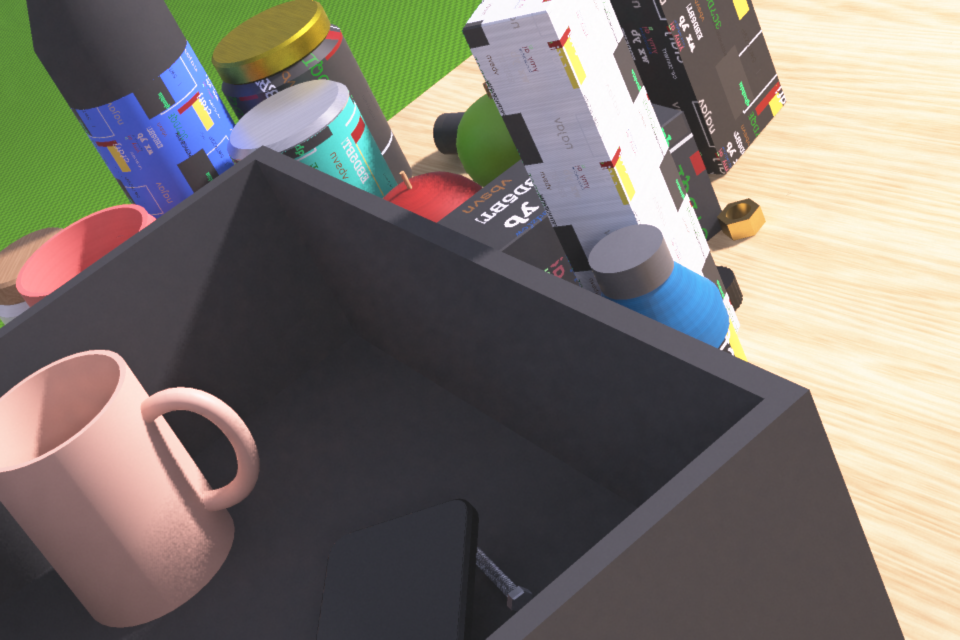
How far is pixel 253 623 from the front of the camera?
67.3 centimetres

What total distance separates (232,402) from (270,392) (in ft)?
0.07

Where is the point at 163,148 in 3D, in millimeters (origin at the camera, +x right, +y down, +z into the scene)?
(-177, -96, 854)

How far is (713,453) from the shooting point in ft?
1.50

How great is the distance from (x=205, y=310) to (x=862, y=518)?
1.175 feet

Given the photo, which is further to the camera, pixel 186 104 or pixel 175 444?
pixel 186 104

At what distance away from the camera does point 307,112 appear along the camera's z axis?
2.688 feet

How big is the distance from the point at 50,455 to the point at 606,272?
0.26 meters

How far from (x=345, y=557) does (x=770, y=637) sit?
20.9 cm

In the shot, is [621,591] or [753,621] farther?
[753,621]

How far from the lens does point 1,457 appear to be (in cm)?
70.6

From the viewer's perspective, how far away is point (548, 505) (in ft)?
2.15

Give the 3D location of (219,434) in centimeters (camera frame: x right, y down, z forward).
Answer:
(-13.7, 6.0, 80.5)

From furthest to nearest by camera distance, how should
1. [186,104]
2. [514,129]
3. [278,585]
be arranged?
[186,104] > [278,585] > [514,129]

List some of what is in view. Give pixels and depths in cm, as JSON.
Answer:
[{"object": "bolt", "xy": [503, 582], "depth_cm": 61.7}, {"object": "mug", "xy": [118, 485], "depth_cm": 67.0}]

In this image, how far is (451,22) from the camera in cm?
327.1

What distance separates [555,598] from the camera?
0.43 meters

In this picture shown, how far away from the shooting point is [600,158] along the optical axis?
0.60 m
